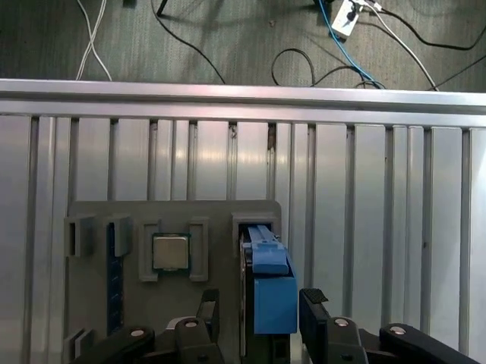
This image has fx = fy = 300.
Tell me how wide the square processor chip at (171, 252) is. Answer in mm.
About 33 millimeters.
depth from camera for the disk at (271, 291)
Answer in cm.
About 14.2 centimeters.
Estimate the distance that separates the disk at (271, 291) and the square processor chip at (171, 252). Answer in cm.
About 16.0 centimeters.
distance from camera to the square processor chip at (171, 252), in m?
About 0.280 meters.
